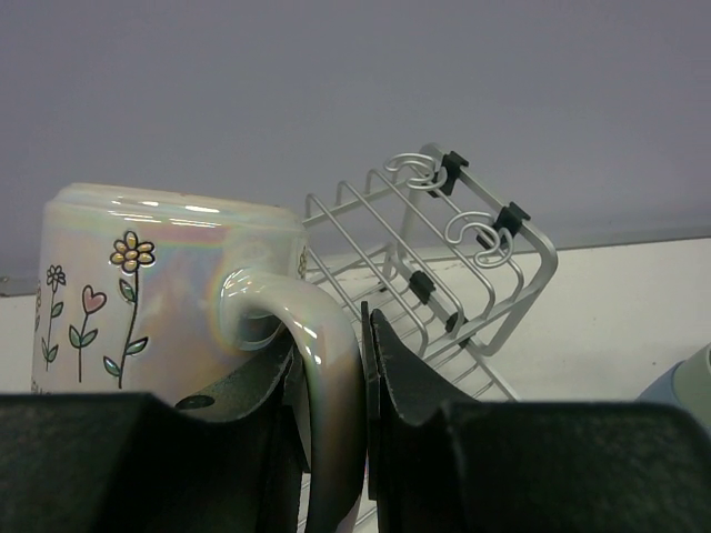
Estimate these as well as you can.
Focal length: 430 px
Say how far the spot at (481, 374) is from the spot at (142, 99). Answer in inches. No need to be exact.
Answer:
It's about 18 inches.
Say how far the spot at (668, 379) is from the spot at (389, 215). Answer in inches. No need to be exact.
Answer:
It's about 14 inches.
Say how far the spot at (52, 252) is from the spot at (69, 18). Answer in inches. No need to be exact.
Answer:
It's about 13 inches.
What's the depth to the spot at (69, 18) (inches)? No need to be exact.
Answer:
I'd say 13 inches.
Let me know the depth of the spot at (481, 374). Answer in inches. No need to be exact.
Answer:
Approximately 20 inches.
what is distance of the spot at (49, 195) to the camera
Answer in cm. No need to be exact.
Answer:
46 centimetres or so.
